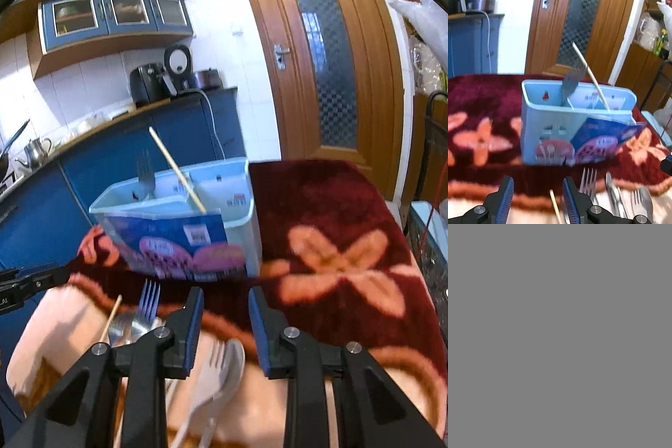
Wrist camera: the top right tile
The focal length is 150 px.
From the camera's point of view, which is nearer: the point at (484, 146) or the light-blue utensil caddy at (578, 119)? Answer in a sentence.
Of the point at (484, 146) and the light-blue utensil caddy at (578, 119), the camera is closer to the light-blue utensil caddy at (578, 119).
Compute the depth of the point at (538, 163) in camera coordinates. [centimetres] No need to be exact. Answer in a sentence.
In this image, the depth of the point at (538, 163) is roughly 22 cm.
Along the viewing direction, how far away is the patterned red cloth at (473, 119)? [centimetres] No need to be exact. Answer in a sentence.
Seen from the camera, the patterned red cloth at (473, 119) lies at a depth of 26 cm.
